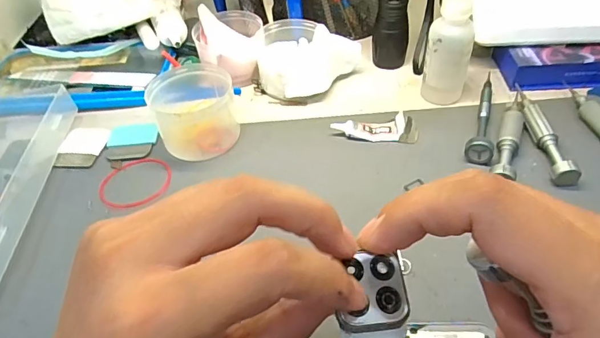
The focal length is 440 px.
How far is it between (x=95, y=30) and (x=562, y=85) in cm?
44.5

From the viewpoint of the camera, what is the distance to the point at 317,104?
1.287 ft

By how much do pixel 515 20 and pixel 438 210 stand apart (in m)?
0.364

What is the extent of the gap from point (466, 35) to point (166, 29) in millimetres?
276

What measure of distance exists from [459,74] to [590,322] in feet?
0.933

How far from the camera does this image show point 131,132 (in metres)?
0.371

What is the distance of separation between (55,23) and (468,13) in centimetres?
38.8

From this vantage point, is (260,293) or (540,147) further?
(540,147)

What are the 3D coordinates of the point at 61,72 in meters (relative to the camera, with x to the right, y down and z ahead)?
(-0.241, -0.098, 0.445)

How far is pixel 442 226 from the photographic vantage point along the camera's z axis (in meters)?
0.128

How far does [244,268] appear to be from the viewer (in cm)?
12.5

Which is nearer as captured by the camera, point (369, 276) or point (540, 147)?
point (369, 276)

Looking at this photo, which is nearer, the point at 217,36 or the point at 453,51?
the point at 453,51

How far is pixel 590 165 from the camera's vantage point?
1.039 feet

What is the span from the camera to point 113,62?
468 mm

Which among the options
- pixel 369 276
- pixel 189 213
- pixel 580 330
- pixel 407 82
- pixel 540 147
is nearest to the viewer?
pixel 580 330

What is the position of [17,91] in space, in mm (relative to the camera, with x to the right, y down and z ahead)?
(-277, -76, 431)

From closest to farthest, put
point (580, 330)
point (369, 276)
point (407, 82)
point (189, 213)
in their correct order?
point (580, 330), point (189, 213), point (369, 276), point (407, 82)

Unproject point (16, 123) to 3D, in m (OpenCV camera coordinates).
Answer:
(-0.258, -0.041, 0.401)

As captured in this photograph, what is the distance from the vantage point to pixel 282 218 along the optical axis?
0.146m

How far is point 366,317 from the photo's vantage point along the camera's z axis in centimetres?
15.8

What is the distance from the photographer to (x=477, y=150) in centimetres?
31.6

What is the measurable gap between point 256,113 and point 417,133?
5.35 inches
